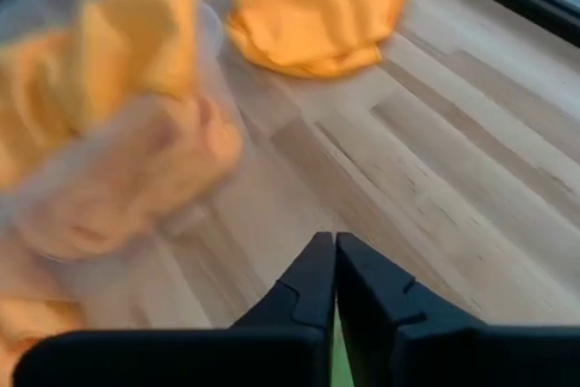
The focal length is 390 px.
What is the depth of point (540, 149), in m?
0.322
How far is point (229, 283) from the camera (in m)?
0.323
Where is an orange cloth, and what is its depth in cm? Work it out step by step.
Position in the image: (310, 20)
Endpoints: (227, 22), (395, 22)
Size in the image = 395 - 227 = 168 px
Real size ≈ 18.5 cm
Depth = focal length * real size / size in the image = 390 * 18.5 / 168 = 42.9 cm
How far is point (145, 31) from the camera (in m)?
0.248
